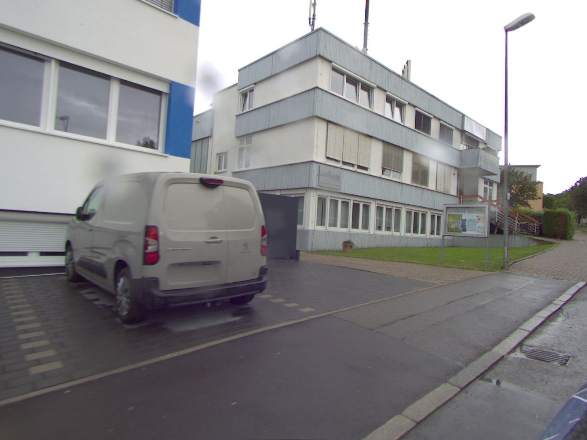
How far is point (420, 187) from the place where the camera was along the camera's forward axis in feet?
75.4

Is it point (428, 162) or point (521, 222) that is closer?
point (428, 162)

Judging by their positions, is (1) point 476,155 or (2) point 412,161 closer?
(2) point 412,161

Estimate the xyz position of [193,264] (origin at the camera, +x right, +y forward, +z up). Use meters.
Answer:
(-1.15, 4.19, -0.50)

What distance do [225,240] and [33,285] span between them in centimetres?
489

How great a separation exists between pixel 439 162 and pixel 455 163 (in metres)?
2.13

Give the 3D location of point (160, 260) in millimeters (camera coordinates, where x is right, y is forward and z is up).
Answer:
(-1443, 3952, -428)

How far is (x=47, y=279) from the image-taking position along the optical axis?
695 centimetres

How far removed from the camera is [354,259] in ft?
42.5

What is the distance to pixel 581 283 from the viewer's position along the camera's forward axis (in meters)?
8.85

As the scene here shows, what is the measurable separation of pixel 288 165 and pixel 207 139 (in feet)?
29.3

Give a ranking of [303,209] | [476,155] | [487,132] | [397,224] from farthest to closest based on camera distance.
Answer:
1. [487,132]
2. [476,155]
3. [397,224]
4. [303,209]

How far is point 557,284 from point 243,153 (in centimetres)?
1711

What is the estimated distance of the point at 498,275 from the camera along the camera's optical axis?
9340 mm

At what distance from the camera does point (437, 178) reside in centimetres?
2472

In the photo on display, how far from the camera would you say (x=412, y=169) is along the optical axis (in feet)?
73.8

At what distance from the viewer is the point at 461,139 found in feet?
88.7

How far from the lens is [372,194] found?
1954 cm

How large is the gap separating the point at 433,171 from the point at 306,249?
12.4 m

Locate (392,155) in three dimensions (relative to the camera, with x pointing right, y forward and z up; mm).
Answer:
(5696, 20991, 3584)

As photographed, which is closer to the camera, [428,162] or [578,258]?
[578,258]

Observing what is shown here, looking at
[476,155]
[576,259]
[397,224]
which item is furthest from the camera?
[476,155]

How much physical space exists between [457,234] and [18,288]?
38.6 feet
